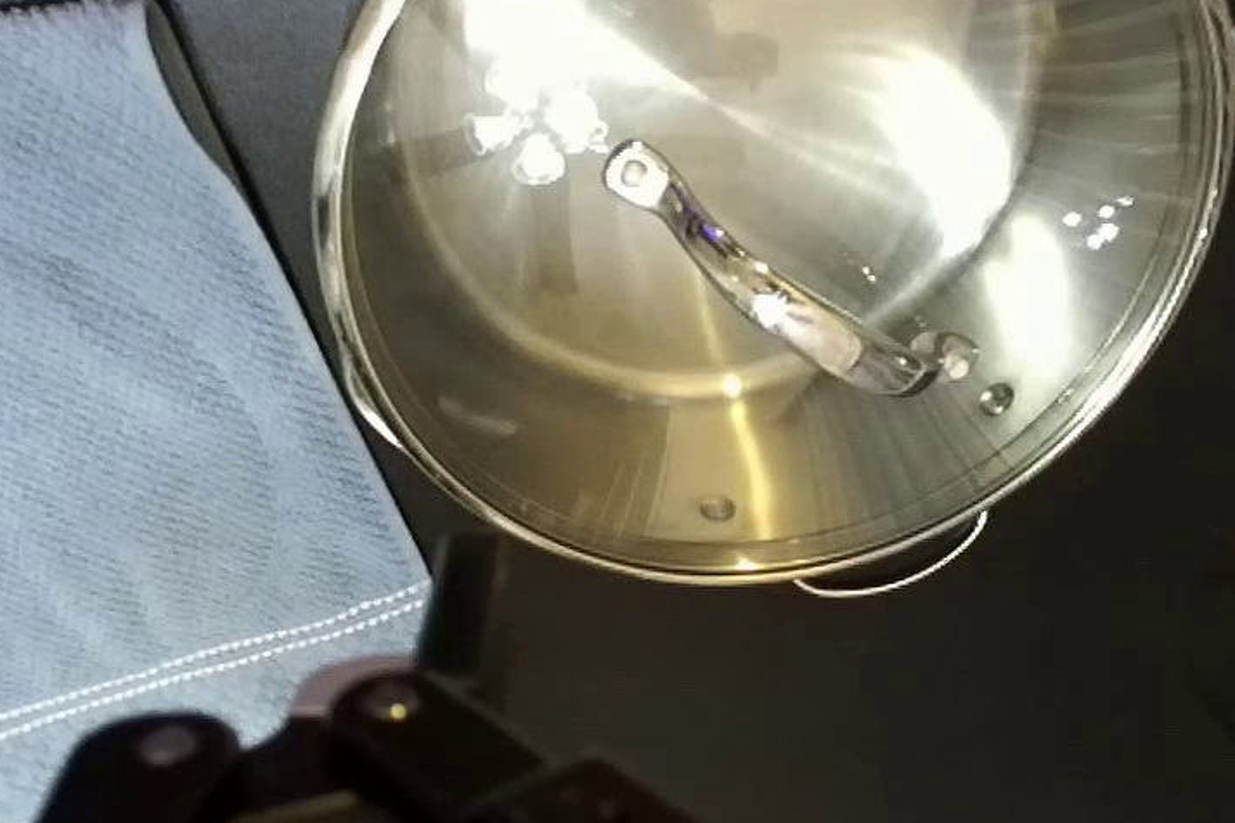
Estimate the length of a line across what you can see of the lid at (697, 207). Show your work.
True span ≈ 24.3 cm
Edges: (319, 207), (1215, 207)
Span in pixels = 1215 − 319 = 896 px
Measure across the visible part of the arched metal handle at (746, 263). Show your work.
True span ≈ 9.7 cm
Edges: (603, 175), (934, 379)
Span in pixels = √((934 − 603)² + (379 − 175)²) = 389 px
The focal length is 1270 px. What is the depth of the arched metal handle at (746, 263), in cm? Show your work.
Distance from the camera = focal length × true span ÷ span in pixels = 1270 × 9.7 ÷ 389 = 31.7 cm
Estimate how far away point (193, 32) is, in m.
0.405
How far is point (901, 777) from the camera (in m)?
0.665
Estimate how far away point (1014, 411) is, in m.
0.429
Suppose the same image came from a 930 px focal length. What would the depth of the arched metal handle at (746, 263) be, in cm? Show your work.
Distance from the camera = focal length × true span ÷ span in pixels = 930 × 9.7 ÷ 389 = 23.2 cm
